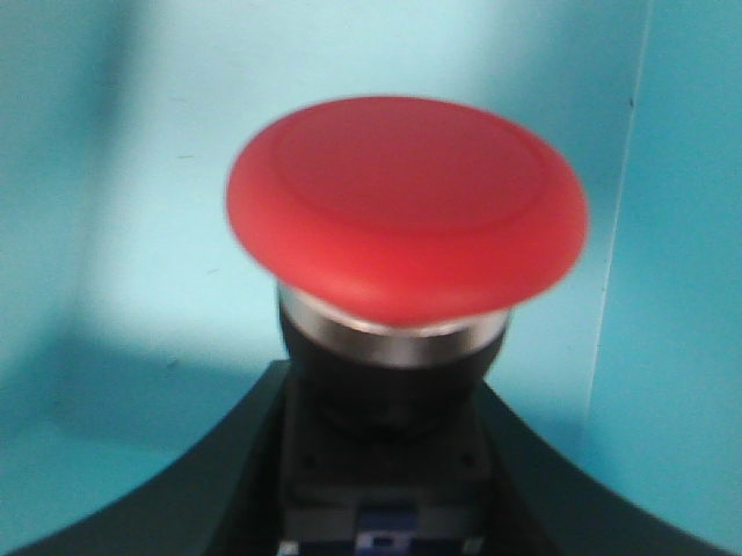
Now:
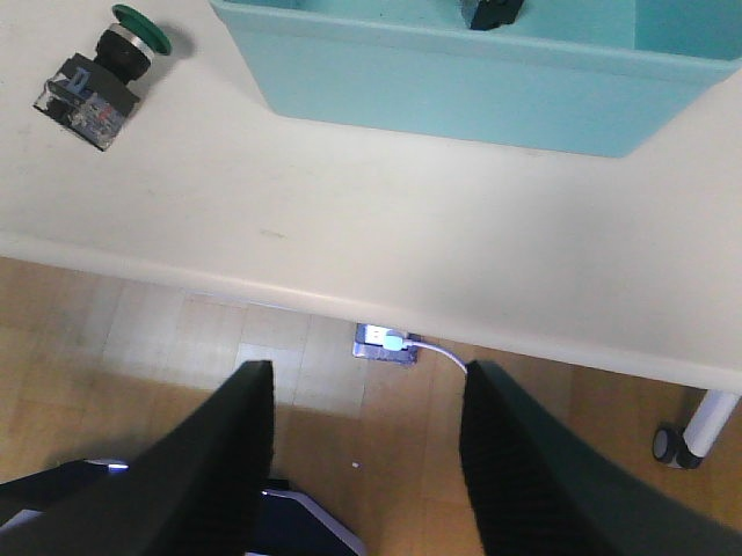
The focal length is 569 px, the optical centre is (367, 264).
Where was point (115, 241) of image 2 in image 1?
out of view
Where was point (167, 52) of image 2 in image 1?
out of view
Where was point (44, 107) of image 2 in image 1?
out of view
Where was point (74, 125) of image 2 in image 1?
out of view
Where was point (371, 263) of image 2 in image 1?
out of view
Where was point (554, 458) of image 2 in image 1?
on the gripper
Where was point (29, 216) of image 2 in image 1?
out of view
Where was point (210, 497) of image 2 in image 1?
on the gripper
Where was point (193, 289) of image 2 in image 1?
out of view
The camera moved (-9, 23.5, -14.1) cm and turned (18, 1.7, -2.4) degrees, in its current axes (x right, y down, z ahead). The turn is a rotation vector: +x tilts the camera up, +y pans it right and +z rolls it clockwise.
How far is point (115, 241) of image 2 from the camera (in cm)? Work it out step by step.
In image 1: out of view, so can't triangulate
Depth ≈ 34.7 cm
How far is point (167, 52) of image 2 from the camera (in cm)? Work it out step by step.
In image 1: out of view, so can't triangulate
Depth ≈ 36.6 cm
